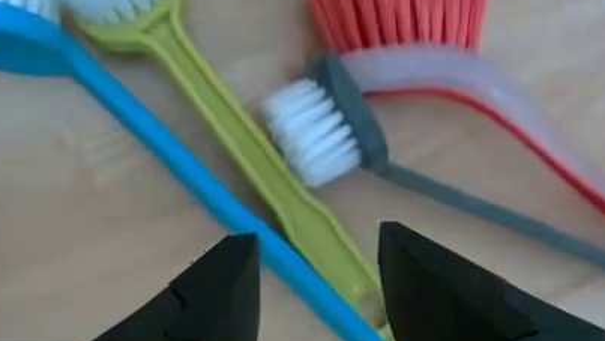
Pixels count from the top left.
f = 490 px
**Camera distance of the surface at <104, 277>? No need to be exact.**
Around 7 in.

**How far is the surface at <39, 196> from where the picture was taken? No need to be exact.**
It's roughly 7 in from the lens.

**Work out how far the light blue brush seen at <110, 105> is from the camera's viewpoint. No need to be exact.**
Around 6 in.

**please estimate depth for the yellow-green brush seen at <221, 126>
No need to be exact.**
7 in, roughly.

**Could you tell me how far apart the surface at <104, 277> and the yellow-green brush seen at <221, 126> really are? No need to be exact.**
Just about 3 in.

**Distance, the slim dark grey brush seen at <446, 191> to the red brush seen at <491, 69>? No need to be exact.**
Just about 2 in.

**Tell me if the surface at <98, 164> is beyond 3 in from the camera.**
yes

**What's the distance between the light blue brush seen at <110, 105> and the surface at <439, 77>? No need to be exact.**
Roughly 5 in in a straight line.

